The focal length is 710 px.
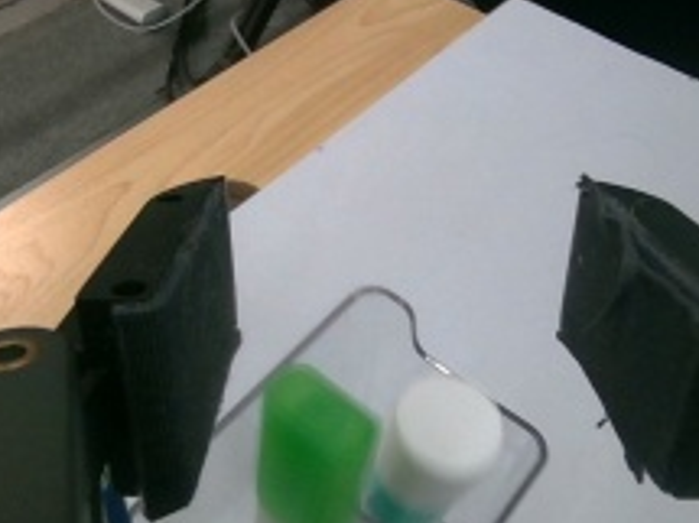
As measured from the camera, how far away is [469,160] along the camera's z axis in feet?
1.204

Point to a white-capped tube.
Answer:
[430,456]

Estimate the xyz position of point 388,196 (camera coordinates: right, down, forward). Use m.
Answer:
(0.019, -0.031, 0.347)

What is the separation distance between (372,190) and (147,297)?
0.897ft

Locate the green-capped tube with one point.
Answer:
[310, 505]

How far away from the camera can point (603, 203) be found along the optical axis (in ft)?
0.355

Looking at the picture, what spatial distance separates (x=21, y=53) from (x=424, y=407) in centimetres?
161.5

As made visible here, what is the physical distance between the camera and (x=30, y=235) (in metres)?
0.348

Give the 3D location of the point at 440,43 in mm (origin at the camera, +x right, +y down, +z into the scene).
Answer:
(60, -142, 470)

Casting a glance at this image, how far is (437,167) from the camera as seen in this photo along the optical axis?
362mm

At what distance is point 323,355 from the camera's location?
17.9cm

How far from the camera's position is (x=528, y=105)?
15.66 inches

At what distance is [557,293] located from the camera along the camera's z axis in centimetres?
31.4

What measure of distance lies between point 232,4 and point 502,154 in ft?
4.838

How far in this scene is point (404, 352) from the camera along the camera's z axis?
0.618 feet

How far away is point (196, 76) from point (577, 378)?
1366 millimetres

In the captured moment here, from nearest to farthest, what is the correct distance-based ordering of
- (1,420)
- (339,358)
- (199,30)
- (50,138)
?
1. (1,420)
2. (339,358)
3. (50,138)
4. (199,30)

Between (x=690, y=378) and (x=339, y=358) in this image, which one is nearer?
(x=690, y=378)

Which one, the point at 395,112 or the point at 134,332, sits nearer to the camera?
the point at 134,332
